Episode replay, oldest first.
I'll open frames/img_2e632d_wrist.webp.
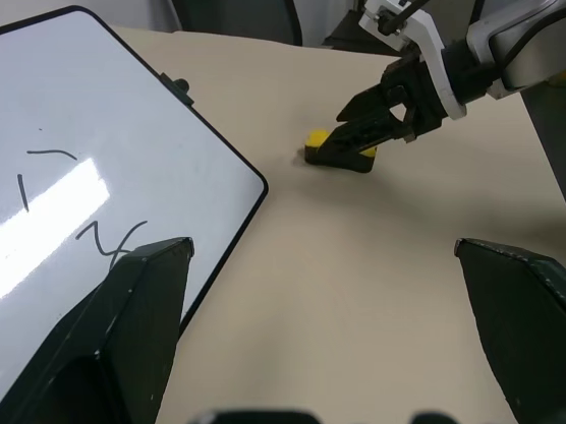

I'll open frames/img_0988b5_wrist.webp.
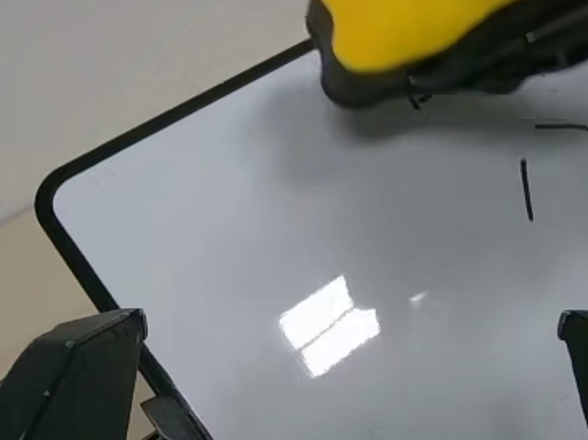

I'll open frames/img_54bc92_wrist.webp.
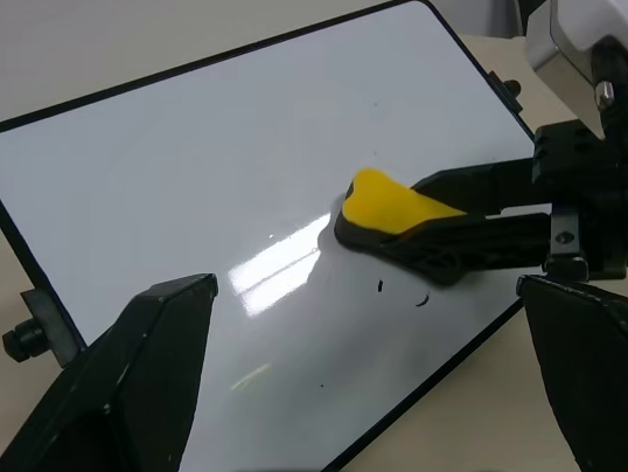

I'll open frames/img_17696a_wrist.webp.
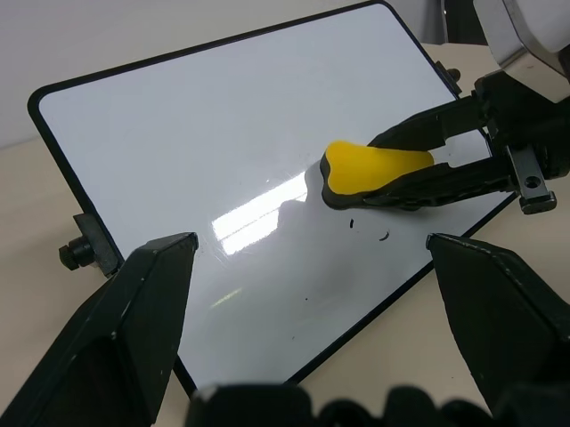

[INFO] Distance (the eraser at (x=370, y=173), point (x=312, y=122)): 6 centimeters.
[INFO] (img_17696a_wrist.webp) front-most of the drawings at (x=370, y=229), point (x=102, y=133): Point (x=102, y=133).
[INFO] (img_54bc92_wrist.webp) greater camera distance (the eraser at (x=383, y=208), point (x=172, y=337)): The eraser at (x=383, y=208).
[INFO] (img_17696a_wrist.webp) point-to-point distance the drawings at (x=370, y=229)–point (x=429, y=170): 5 centimeters.
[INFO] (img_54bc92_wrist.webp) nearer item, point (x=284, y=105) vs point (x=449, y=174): Point (x=449, y=174).
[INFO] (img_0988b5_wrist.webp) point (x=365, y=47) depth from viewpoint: 17 centimeters.
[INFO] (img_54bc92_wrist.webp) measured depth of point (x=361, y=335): 21 centimeters.
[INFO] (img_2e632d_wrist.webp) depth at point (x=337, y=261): 29 centimeters.
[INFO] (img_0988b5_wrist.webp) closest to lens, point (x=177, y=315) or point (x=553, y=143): Point (x=177, y=315).
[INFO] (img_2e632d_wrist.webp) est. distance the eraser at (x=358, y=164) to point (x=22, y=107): 26 centimeters.
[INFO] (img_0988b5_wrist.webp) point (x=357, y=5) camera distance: 17 centimeters.
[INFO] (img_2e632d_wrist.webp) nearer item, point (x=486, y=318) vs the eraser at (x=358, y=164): Point (x=486, y=318).
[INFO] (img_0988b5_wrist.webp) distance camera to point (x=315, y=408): 17 centimeters.
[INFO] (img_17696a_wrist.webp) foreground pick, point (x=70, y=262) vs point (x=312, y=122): Point (x=70, y=262).
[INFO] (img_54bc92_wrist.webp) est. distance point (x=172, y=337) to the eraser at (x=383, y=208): 14 centimeters.
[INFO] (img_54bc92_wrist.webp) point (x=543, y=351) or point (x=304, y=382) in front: Point (x=543, y=351).
